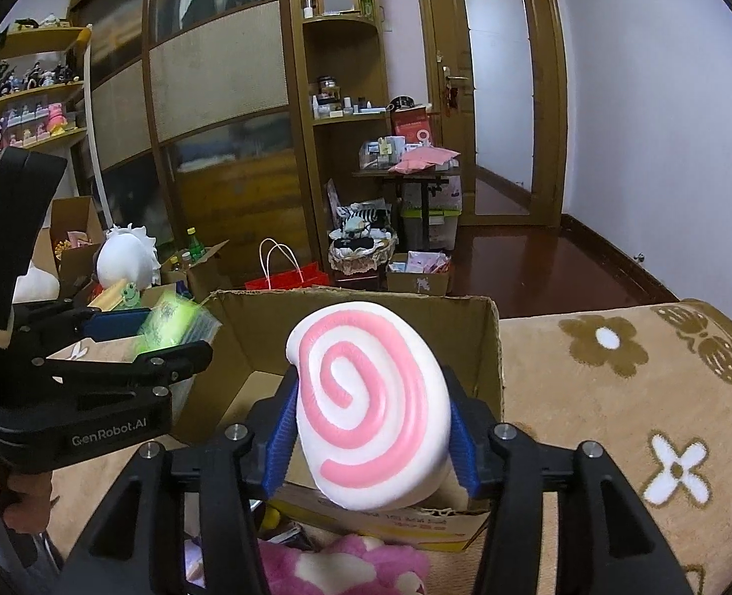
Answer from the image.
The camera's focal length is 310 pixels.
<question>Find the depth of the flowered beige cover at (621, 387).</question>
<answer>21.6 cm</answer>
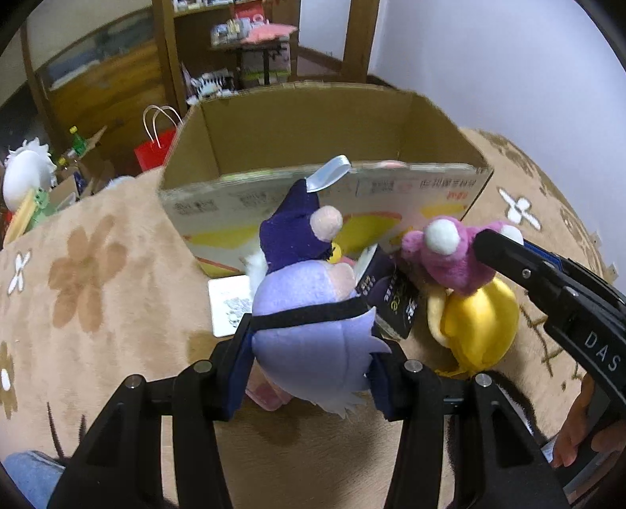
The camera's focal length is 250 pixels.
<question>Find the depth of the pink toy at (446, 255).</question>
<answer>13.0 cm</answer>
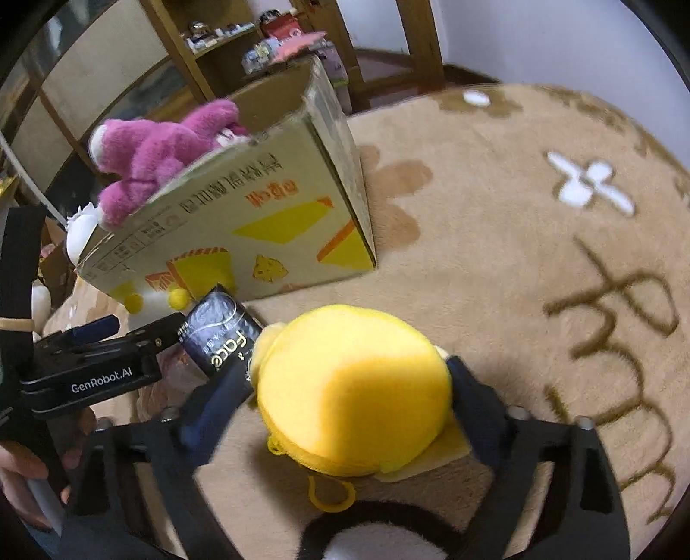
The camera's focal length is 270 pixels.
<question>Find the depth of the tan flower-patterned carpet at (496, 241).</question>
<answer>14.9 cm</answer>
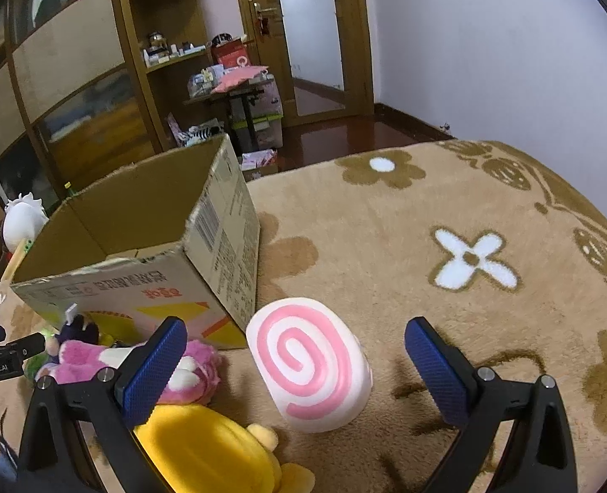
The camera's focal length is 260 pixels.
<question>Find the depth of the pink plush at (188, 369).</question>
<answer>12.6 cm</answer>
